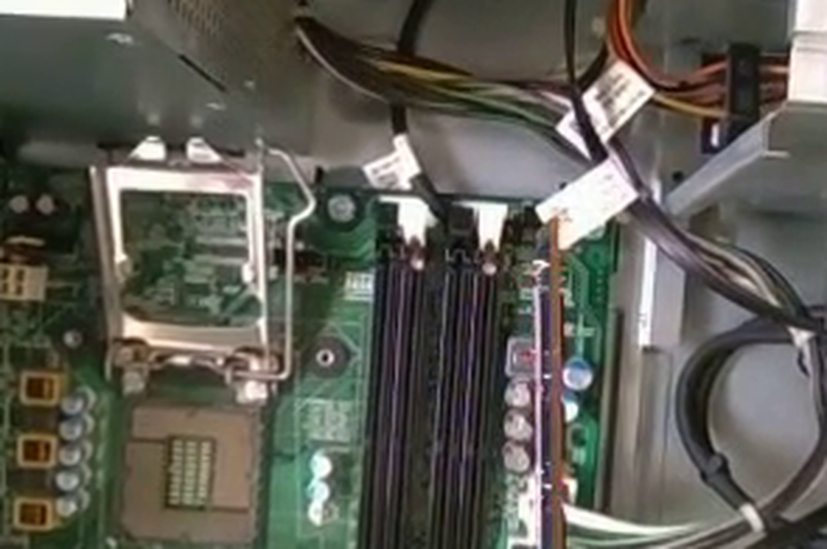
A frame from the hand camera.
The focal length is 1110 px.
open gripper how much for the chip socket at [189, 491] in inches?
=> 1.6
